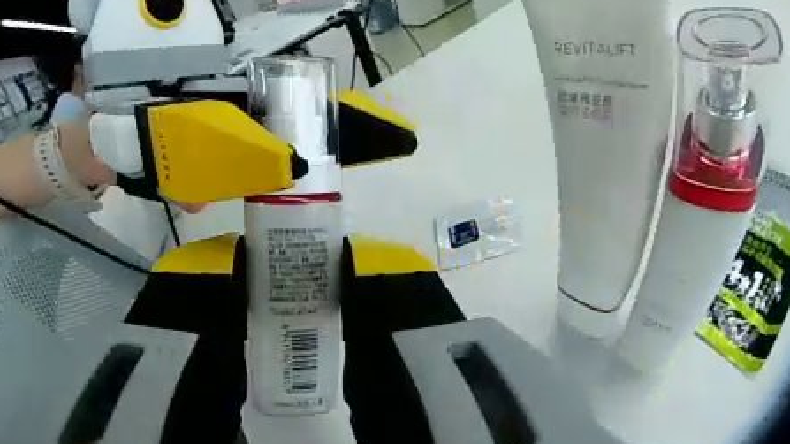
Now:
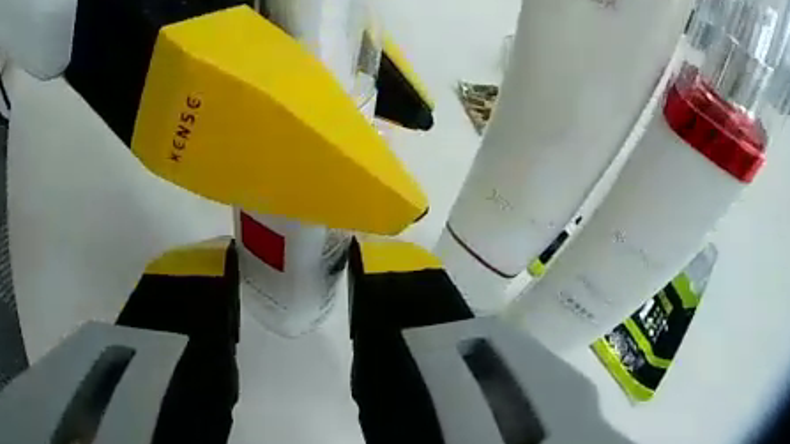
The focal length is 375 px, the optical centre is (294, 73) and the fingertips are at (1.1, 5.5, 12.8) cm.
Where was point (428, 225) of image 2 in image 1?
[543, 291]
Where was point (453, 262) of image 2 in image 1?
[570, 312]
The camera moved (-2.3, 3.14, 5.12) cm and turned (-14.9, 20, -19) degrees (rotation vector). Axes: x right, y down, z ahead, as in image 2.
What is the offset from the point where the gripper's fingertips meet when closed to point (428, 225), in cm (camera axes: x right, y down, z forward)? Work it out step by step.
In image 1: (543, 291)
Lens distortion: too large to triangulate
Depth by eye ≈ 17.4 cm
Right of the camera ≈ 6.9 cm
Down from the camera ≈ 7.9 cm
Offset = (right, down, depth) - fingertips = (6.9, 7.9, 17.4) - (1.1, 5.5, 12.8) = (5.8, 2.4, 4.6) cm
Would the fingertips close on that exact spot? no
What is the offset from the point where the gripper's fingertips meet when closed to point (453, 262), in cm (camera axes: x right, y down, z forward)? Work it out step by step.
In image 1: (570, 312)
Lens distortion: too large to triangulate
Depth by eye ≈ 13.5 cm
Right of the camera ≈ 6.8 cm
Down from the camera ≈ 8.1 cm
Offset = (right, down, depth) - fingertips = (6.8, 8.1, 13.5) - (1.1, 5.5, 12.8) = (5.7, 2.6, 0.7) cm
Would the fingertips close on that exact spot? no
